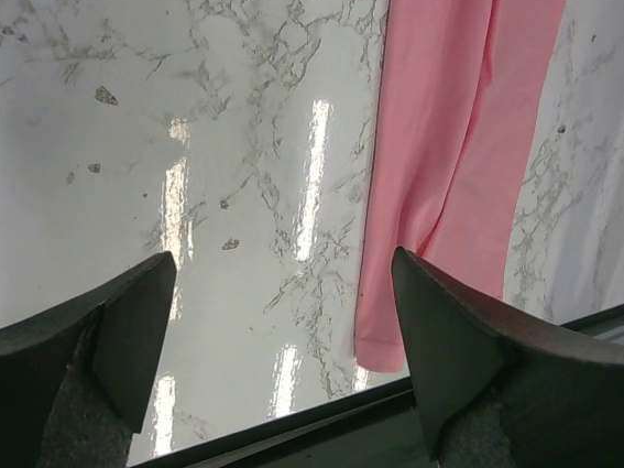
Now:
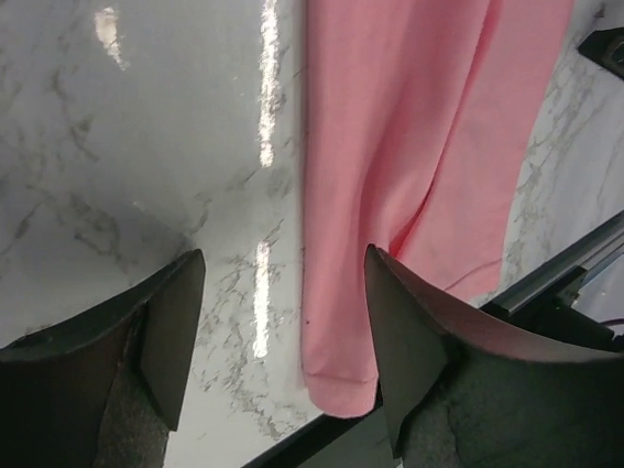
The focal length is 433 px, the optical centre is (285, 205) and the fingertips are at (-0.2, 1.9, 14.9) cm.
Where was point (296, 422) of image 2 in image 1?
[344, 387]
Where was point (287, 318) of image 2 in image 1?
[349, 290]
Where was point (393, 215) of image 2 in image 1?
[419, 226]
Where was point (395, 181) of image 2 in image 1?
[421, 204]
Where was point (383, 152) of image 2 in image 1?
[414, 187]
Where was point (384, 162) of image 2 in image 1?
[415, 192]
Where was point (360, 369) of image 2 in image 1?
[394, 335]
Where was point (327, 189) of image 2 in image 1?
[381, 202]
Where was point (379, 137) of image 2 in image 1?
[411, 179]
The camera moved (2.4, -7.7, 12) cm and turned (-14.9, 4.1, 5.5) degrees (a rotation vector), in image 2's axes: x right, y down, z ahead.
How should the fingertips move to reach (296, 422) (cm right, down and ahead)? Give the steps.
Match in image 1: (344, 387)
Lens distortion: small
Without the rotation = (344, 387) rotated by (14.9, -4.1, -5.5) degrees = (320, 260)
Parallax in y = 260 − 422 = -162 px
Pixels from centre = 260 − 205 = 55 px
Depth = (focal length × move down − pixels from centre × move ahead) / parallax = (433 × (-7.7) − 55 × 12) / (-162) = (-3334.1 − 660) / (-162) = -3994.1 / (-162) = 24.7 cm
Right of the camera = (x − centre x) × depth / focal length = (296 − 285) × 24.7 / 433 = 0.6 cm
Down from the camera = (y − centre y) × depth / focal length = (422 − 205) × 24.7 / 433 = 12.4 cm
From the fingertips = (right, down, depth) − fingertips = (0.6, 12.4, 24.7) − (-0.2, 1.9, 14.9) = (0.8, 10.5, 9.8) cm
Between the fingers? no
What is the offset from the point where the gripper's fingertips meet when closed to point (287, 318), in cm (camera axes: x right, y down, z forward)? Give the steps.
Match in image 1: (349, 290)
Lens distortion: small
Without the rotation = (349, 290) rotated by (14.9, -4.1, -5.5) degrees = (319, 171)
Parallax in y = 171 − 318 = -147 px
Pixels from centre = 171 − 205 = -34 px
Depth = (focal length × move down − pixels from centre × move ahead) / parallax = (433 × (-7.7) − (-34) × 12) / (-147) = (-3334.1 − (-408)) / (-147) = -2926.1 / (-147) = 19.9 cm
Right of the camera = (x − centre x) × depth / focal length = (287 − 285) × 19.9 / 433 = 0.1 cm
Down from the camera = (y − centre y) × depth / focal length = (318 − 205) × 19.9 / 433 = 5.2 cm
From the fingertips = (right, down, depth) − fingertips = (0.1, 5.2, 19.9) − (-0.2, 1.9, 14.9) = (0.3, 3.3, 5.0) cm
Between the fingers? no
